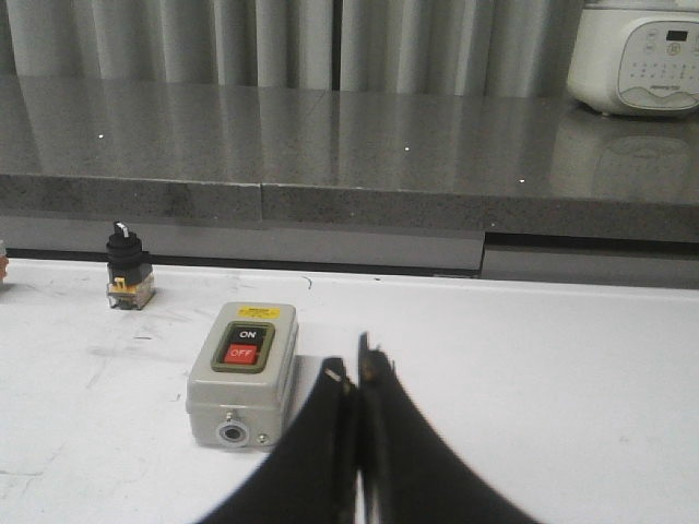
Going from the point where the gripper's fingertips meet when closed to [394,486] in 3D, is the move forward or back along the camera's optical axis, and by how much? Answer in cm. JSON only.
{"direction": "back", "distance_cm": 4.8}

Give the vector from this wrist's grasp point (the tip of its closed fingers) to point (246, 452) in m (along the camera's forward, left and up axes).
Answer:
(0.217, 0.065, -0.094)

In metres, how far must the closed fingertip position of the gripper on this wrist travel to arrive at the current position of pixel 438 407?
0.280

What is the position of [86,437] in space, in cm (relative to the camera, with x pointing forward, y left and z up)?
(34.3, 16.4, -11.9)

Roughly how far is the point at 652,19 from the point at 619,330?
54.3 centimetres

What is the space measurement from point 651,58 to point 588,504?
720 mm

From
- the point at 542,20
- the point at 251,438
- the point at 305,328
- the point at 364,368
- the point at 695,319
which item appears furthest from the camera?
the point at 542,20

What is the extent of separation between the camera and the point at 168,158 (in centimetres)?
58.5

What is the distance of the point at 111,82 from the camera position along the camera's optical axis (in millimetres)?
1052

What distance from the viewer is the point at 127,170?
0.539 m

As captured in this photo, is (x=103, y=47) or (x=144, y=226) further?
(x=103, y=47)

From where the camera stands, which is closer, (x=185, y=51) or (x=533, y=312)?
(x=533, y=312)

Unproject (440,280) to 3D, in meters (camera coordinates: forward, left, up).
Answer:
(0.545, -0.096, -0.031)

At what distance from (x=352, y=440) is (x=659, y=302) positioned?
52.1cm

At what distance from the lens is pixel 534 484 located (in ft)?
1.050

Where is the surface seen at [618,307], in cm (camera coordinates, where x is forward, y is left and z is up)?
(50.6, -25.5, -5.4)

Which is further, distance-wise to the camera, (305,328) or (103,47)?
(103,47)

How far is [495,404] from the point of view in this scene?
38.3 cm

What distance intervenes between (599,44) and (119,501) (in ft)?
2.876

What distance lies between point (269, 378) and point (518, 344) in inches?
8.99

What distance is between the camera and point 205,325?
46.1 cm

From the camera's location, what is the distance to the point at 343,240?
551mm

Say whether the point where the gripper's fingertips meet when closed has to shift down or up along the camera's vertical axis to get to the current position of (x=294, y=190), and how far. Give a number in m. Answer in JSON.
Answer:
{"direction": "up", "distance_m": 0.088}

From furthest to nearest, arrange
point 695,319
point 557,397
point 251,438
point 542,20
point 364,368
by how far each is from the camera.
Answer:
point 542,20 → point 695,319 → point 557,397 → point 251,438 → point 364,368

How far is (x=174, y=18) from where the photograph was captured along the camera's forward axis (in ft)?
3.440

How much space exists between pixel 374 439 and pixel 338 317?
15.71 inches

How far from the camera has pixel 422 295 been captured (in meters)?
0.519
